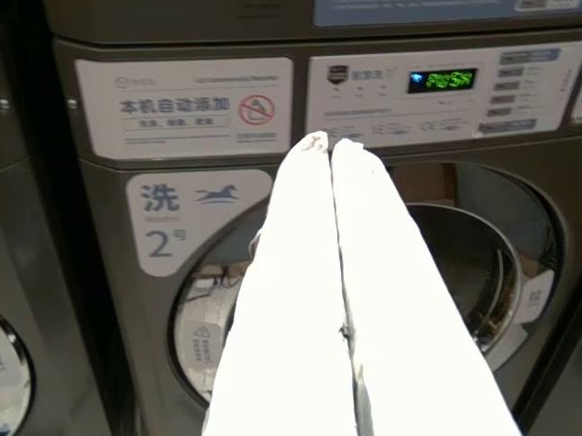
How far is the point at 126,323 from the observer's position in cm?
76.6

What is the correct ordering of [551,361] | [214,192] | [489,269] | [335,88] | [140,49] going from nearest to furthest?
[140,49], [335,88], [214,192], [489,269], [551,361]

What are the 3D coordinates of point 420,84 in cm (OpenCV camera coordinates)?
(12.3, -12.9, 57.7)

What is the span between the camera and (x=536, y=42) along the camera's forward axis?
1.880ft

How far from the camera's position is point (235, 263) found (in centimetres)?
71.3

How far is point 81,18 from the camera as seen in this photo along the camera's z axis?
19.17 inches

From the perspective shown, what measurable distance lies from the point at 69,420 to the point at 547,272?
2.378 feet

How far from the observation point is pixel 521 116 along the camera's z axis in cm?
63.2

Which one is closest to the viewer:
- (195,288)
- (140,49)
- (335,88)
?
(140,49)

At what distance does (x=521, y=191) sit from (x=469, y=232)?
0.08 metres

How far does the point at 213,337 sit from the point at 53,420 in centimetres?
30.5

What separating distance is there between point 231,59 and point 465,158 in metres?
0.28

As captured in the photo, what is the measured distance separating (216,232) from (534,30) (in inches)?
14.93

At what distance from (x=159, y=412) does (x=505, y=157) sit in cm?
61.1

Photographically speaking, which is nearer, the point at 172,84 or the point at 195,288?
the point at 172,84

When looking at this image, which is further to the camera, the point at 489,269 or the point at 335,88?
the point at 489,269

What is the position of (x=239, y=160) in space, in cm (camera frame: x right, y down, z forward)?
(-5.3, -5.8, 60.1)

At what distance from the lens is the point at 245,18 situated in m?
0.50

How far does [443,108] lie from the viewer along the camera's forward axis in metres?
0.60

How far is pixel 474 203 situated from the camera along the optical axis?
2.364 ft

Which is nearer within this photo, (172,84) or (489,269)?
(172,84)

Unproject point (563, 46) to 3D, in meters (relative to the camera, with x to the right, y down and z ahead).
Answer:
(0.263, -0.167, 0.582)

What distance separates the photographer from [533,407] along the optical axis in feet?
3.75
